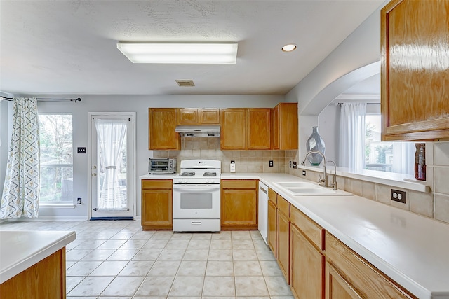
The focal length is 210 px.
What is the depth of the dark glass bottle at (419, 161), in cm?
131.7
